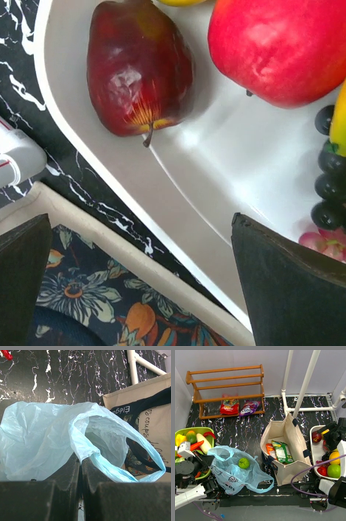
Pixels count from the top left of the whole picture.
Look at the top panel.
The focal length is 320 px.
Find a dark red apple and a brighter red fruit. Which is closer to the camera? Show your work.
Dark red apple: at (140, 70), depth ≈ 18.4 cm
Brighter red fruit: at (291, 44), depth ≈ 13.9 cm
Compare the depths: 13.9 < 18.4
Answer: brighter red fruit
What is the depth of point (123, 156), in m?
0.227
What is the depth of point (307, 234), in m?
0.234
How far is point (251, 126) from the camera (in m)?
0.234
